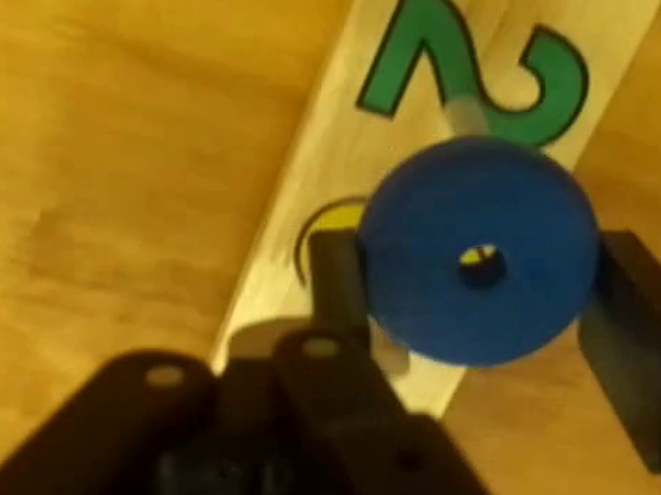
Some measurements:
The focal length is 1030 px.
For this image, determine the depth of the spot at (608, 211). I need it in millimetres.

224

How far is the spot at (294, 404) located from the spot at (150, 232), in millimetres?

117

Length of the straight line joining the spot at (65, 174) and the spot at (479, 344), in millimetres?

102

